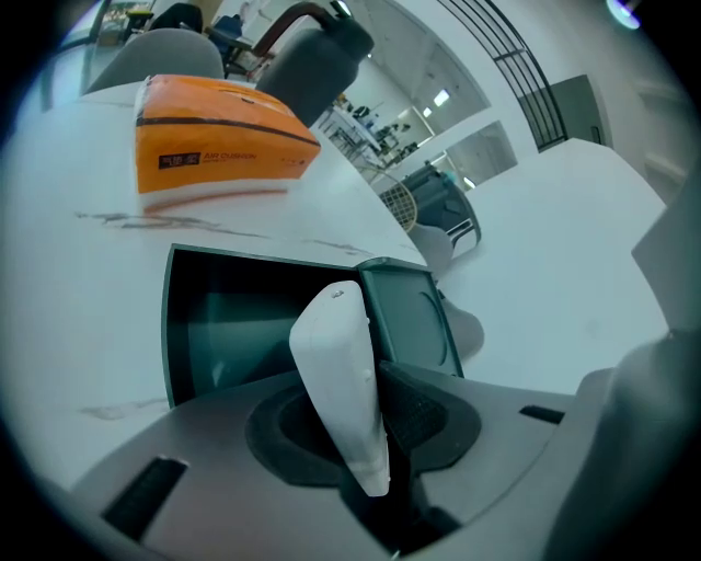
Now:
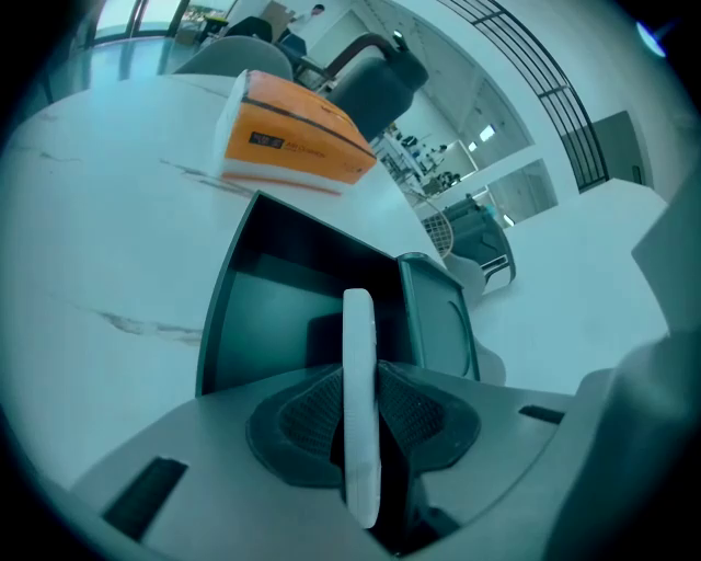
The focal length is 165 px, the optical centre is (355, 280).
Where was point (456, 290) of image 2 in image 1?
[426, 278]
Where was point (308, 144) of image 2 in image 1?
[231, 148]
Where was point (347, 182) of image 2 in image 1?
[291, 177]
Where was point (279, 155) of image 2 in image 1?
[200, 170]
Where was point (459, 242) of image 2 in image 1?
[423, 211]
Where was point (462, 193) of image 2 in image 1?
[421, 160]
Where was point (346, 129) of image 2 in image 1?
[278, 119]
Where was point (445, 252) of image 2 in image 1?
[410, 224]
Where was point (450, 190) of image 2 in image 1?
[408, 158]
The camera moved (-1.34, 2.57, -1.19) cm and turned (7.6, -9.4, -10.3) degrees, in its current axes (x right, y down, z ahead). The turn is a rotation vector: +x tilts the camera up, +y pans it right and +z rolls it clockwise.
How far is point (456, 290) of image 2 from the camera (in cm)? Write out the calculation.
Same point in image 1: (426, 278)
Lens distortion: too large to triangulate
Estimated depth ≈ 20.0 cm
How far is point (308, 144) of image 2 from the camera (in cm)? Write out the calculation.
Same point in image 1: (231, 148)
Lens distortion: too large to triangulate
Estimated depth ≈ 11.5 cm
